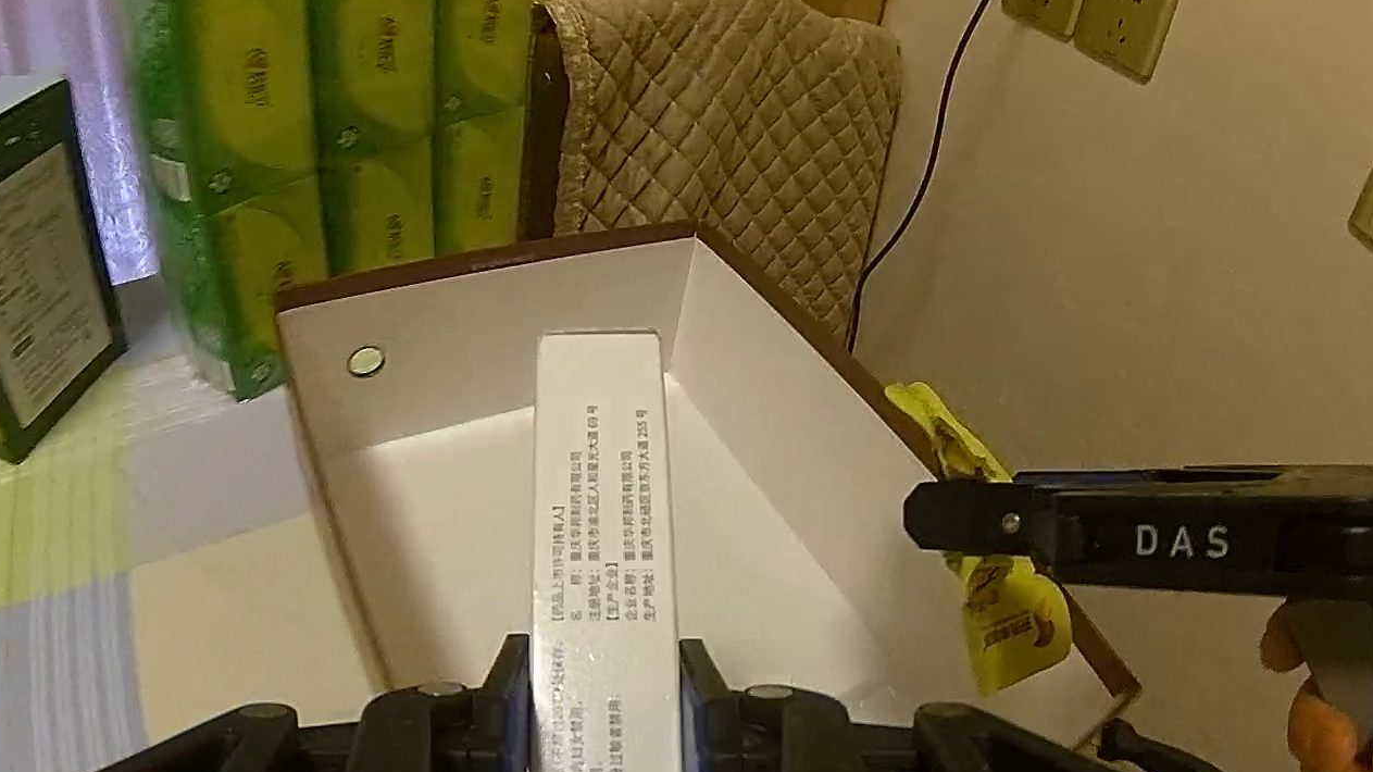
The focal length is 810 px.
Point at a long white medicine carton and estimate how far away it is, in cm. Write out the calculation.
Position in the image: (601, 553)
Endpoints: (532, 607), (675, 601)
Apparent span = √((675 − 532)² + (607 − 601)²) = 143 px
Real span ≈ 2.5 cm
Depth = focal length × real span ÷ apparent span = 810 × 2.5 ÷ 143 = 14.2 cm
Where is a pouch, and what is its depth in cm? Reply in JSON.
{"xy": [1009, 608], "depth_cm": 22.1}
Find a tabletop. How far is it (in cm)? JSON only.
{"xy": [30, 553], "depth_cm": 36.9}
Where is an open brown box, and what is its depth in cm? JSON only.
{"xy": [857, 380], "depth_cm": 37.7}
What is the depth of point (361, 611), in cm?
25.2
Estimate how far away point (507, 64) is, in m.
0.486
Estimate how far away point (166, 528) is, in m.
0.398
